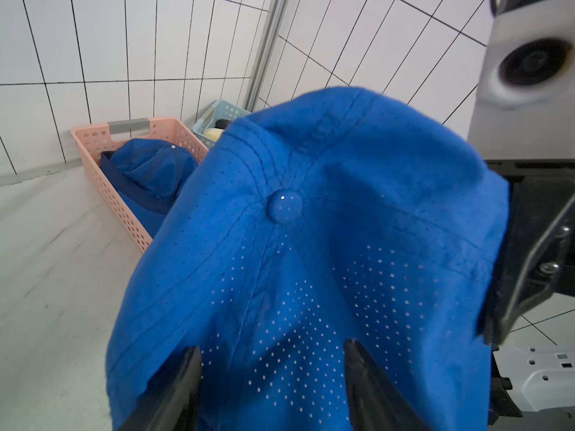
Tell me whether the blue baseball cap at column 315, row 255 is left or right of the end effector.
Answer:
Right, I think.
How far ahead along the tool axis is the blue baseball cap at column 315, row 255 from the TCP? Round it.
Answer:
About 3 centimetres.
